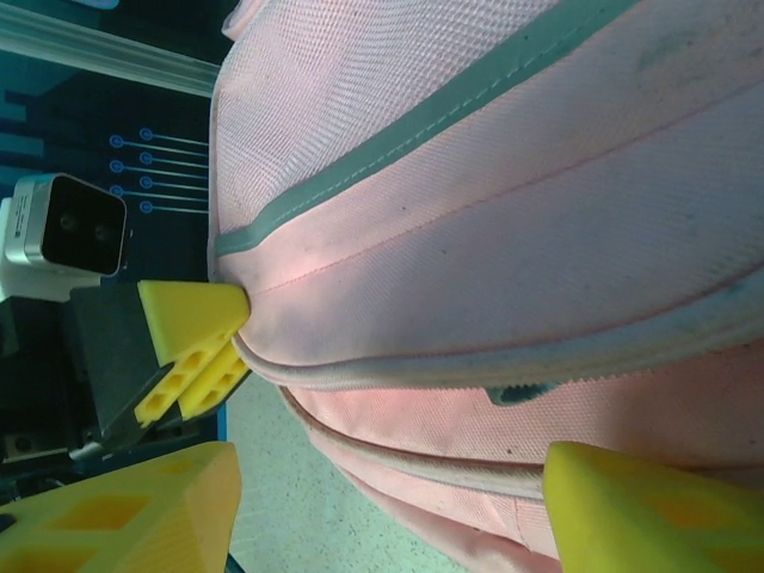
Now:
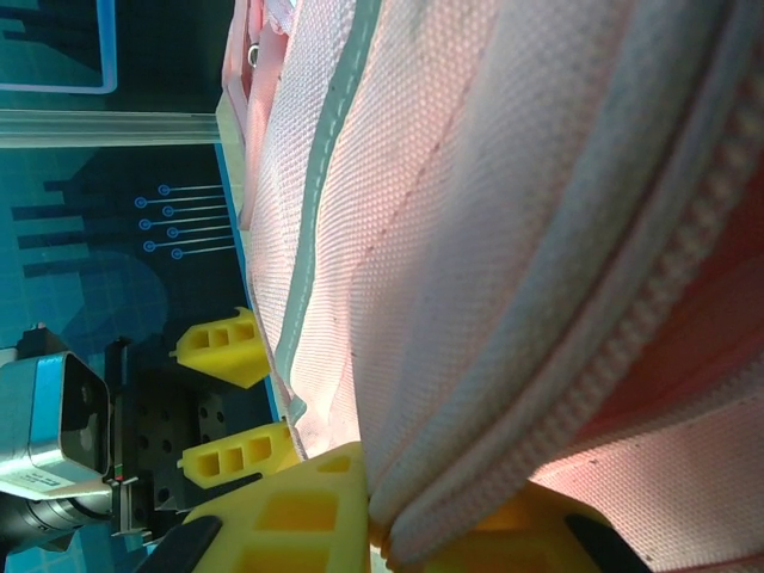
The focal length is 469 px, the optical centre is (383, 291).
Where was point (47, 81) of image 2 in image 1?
out of view
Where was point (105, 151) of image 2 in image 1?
[88, 75]
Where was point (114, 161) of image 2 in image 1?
[95, 89]
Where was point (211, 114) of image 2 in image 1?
[216, 65]
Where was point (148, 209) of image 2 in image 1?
[124, 151]
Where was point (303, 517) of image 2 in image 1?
on the gripper
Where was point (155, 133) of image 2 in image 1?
[150, 70]
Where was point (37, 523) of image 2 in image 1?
out of view
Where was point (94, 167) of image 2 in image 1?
[71, 90]
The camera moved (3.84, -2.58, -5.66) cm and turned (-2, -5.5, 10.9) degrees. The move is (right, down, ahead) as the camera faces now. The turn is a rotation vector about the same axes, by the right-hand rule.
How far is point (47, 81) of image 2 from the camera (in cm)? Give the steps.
Same point in image 1: out of view, so can't triangulate
Depth ≈ 62.5 cm
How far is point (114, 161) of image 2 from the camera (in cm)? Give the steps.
Same point in image 1: (95, 89)
Lens distortion: small
With the camera's turn undone = (95, 89) rotated by (2, 5.5, -10.9) degrees = (118, 133)
Disparity in y = 133 - 161 = -28 px
Pixels from centre = 133 - 291 = -158 px
Depth = (focal length × move down - pixels from centre × move ahead) / disparity = (469 × (-2.58) - (-158) × (-5.66)) / (-28) = (-1210.02 - 894.28) / (-28) = -2104.3 / (-28) = 75.2 cm
